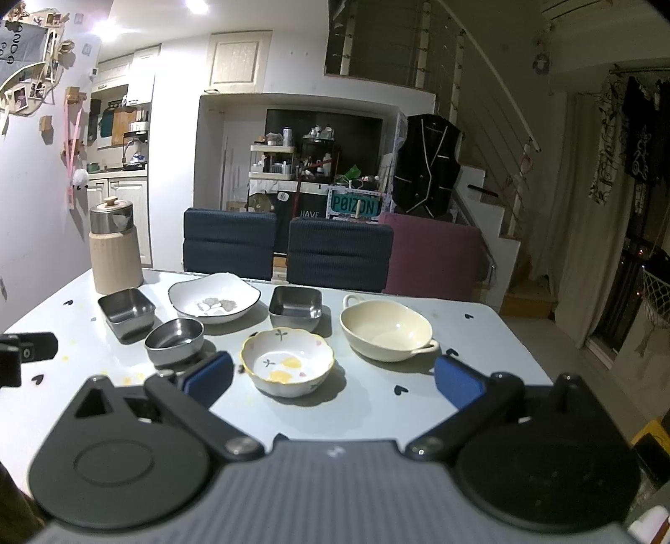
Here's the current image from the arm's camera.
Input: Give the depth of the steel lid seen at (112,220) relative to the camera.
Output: Roughly 57.9cm.
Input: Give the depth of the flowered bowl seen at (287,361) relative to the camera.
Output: Roughly 46.2cm.
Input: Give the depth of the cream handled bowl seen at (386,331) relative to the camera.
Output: Roughly 59.6cm.
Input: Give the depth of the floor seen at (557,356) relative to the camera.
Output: Roughly 195.4cm.
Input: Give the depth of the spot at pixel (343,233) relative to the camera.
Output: Roughly 112.3cm.
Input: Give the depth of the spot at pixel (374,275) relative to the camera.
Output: Roughly 118.6cm.
